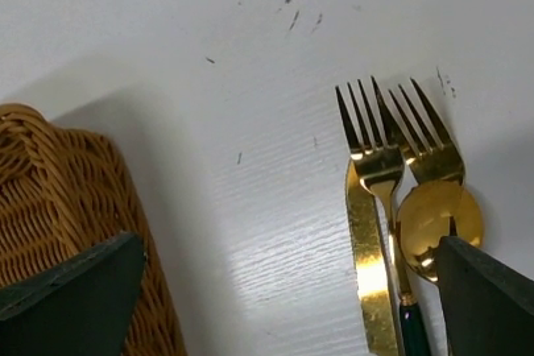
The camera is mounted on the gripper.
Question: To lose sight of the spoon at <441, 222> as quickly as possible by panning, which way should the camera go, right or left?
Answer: Left.

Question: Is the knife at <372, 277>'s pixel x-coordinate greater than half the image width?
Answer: Yes.

